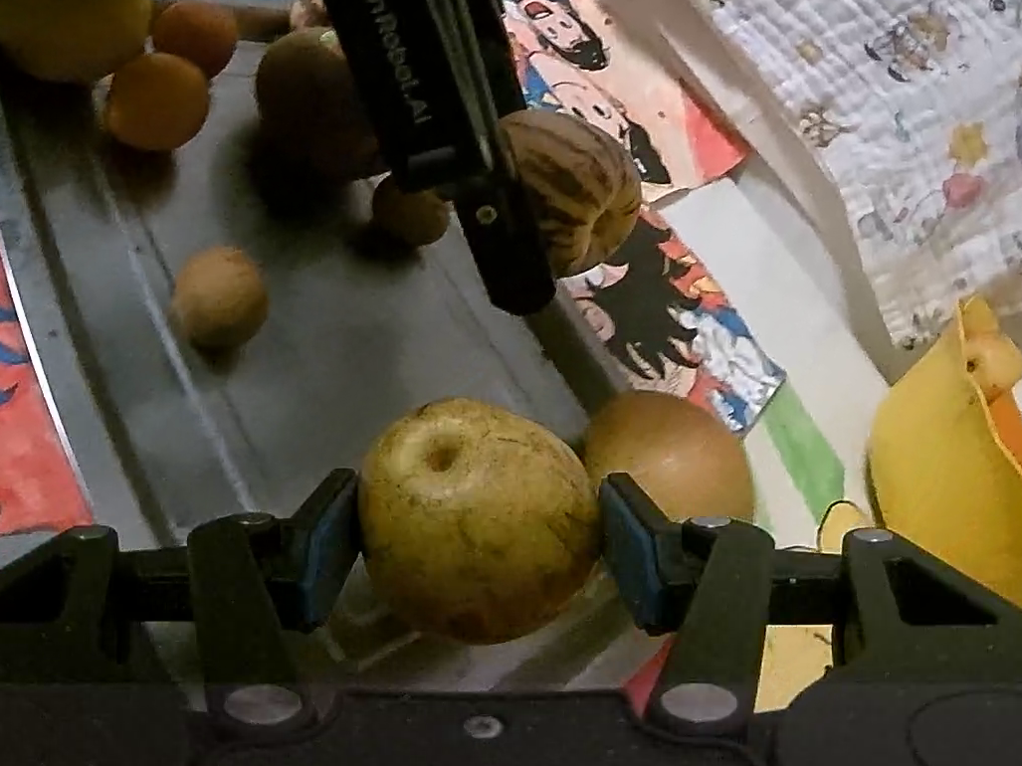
Question: Which direction, left or right, would a camera pan that heads toward the small brown fruit @ (x=222, y=300)?
Answer: Left.

Question: To make space for a caption beside the small brown fruit @ (x=222, y=300), away from the plain yellow fruit @ (x=476, y=506), should the image be padded on the right or left edge?
Answer: Left.

Question: Considering only the small brown fruit @ (x=222, y=300) and the plain yellow fruit @ (x=476, y=506), is the small brown fruit @ (x=222, y=300) in the foreground or the background?
Answer: The background.

Question: Should the photographer's focus distance for the plain yellow fruit @ (x=476, y=506) be set farther or nearer compared with that for the small brown fruit @ (x=222, y=300)?
Answer: Nearer.

